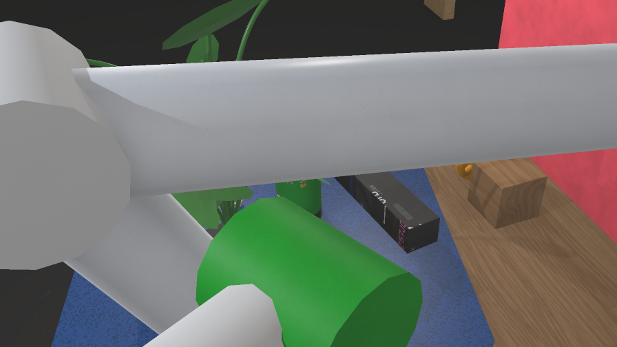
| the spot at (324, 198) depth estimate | 81 cm |
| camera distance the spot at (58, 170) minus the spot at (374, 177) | -53 cm |
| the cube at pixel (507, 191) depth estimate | 72 cm |
